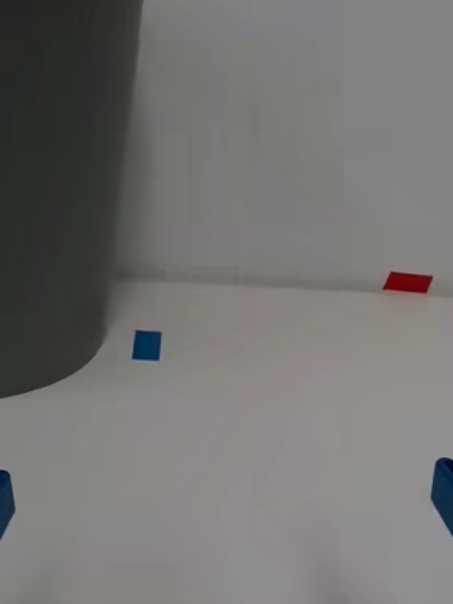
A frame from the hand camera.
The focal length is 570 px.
- the spot at <111, 481> camera range (cm): 29
- foreground pick, the spot at <227, 148> vs the spot at <88, 191>: spot at <88, 191>
- the gray bin at <2, 174> camera range (cm): 27
- the spot at <370, 412> z-depth (cm): 37
- farther item, the spot at <284, 202> vs the spot at <13, 305>: spot at <284, 202>
- distance camera to the spot at <183, 422> (cm): 34
